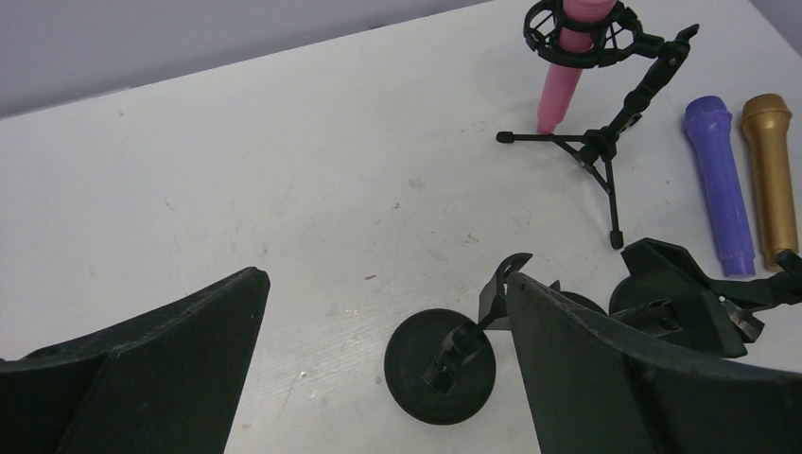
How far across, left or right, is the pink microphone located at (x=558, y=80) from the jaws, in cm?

Right: 16.6 cm

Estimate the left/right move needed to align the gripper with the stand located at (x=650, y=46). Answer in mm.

Right: 220 mm

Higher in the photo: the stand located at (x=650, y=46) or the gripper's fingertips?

The stand located at (x=650, y=46)

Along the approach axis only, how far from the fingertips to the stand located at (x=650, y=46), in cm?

26.8 cm

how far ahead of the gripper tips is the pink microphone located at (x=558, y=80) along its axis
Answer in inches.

12.1 in

